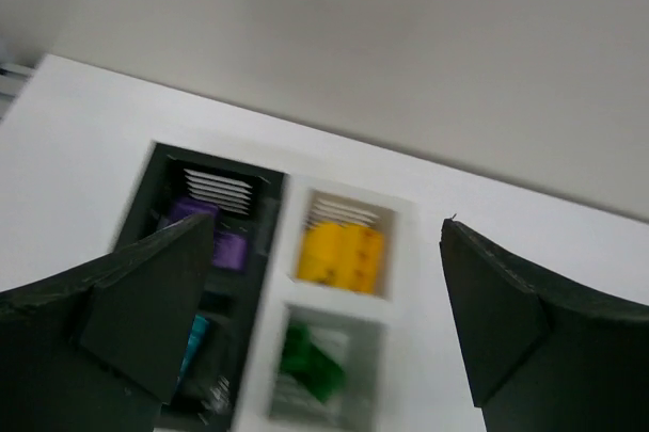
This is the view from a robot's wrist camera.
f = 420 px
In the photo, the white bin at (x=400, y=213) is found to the right of the gripper.
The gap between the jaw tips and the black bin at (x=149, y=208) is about 7.9 inches.
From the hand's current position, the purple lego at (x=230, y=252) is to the left.
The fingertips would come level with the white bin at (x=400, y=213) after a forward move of 4.6 inches.
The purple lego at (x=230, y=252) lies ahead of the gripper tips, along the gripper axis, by 4.4 inches.
